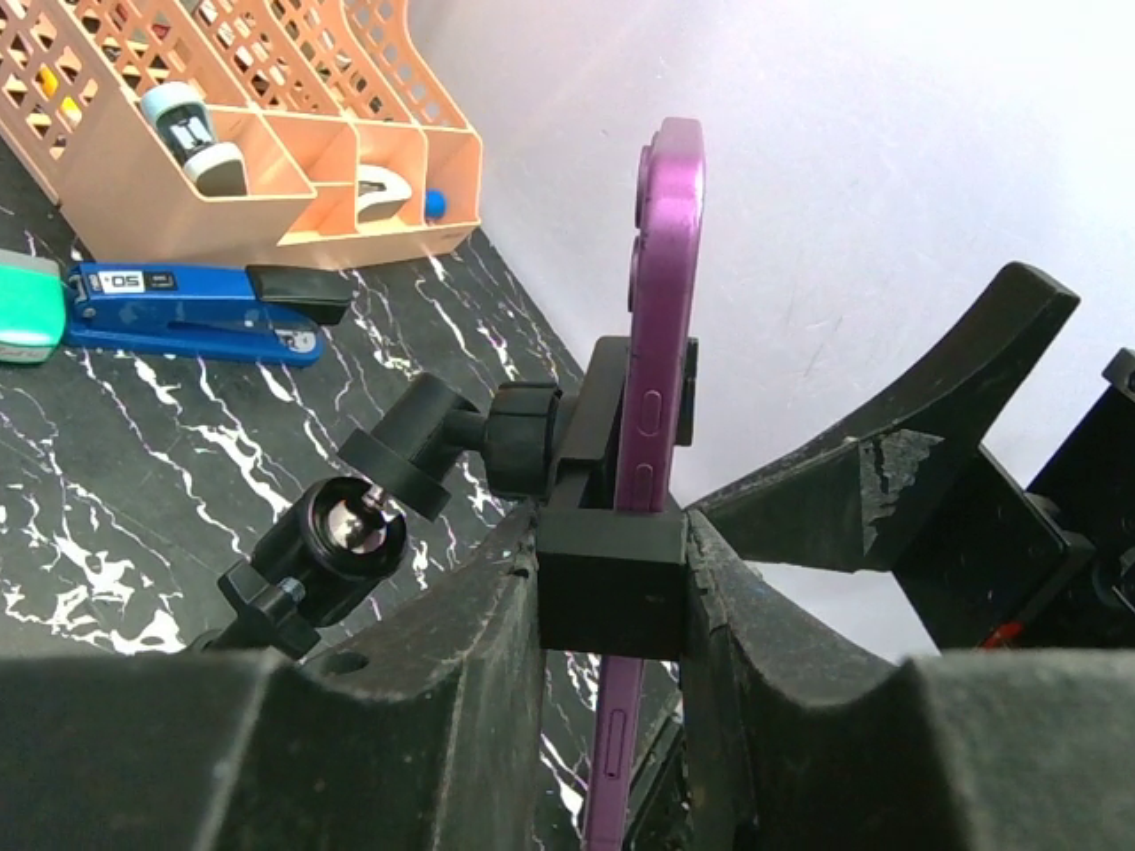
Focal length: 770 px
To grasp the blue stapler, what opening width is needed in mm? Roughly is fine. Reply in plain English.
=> Width-wise, the blue stapler comes in at 53 millimeters.
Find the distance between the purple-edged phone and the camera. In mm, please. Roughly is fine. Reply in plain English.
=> From where the picture was taken, the purple-edged phone is about 111 millimeters away.
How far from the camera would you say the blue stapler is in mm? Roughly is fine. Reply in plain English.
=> From the viewpoint of this photo, the blue stapler is 412 millimeters away.
